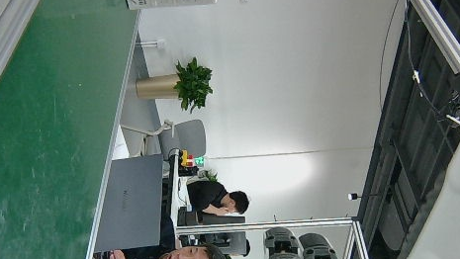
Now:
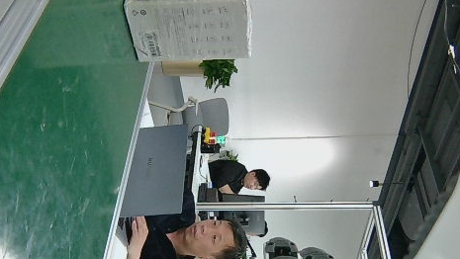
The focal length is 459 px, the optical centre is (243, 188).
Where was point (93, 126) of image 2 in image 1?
[59, 178]
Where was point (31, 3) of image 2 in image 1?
out of view
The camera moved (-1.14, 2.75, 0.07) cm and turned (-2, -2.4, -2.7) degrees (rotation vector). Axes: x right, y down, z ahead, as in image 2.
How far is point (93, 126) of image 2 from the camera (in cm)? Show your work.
Match in image 1: (59, 178)
Lens distortion: small
Without the rotation = (59, 178) rotated by (2, 2.4, 2.7) degrees = (82, 154)
Disparity in y = 154 - 126 = 28 px
Pixels from centre = 154 - 188 = -34 px
Depth = (focal length * move down - pixels from centre * move ahead) / disparity = (459 * 2.75 - (-34) * 0.07) / 28 = (1262.25 - (-2.38)) / 28 = 1264.63 / 28 = 45.2 cm
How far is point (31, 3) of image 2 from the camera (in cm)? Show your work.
Match in image 1: out of view, so can't triangulate
Depth by eye ~ 34.4 cm
